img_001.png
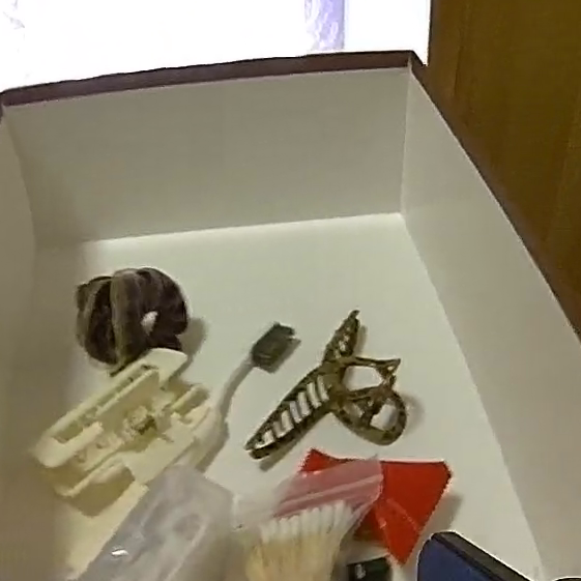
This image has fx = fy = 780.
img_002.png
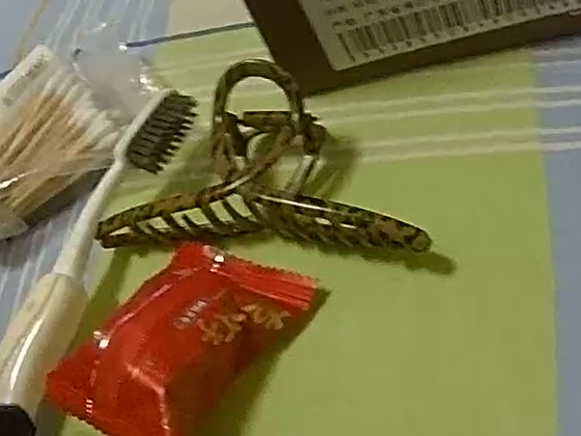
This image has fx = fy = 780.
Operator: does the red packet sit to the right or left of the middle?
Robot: left
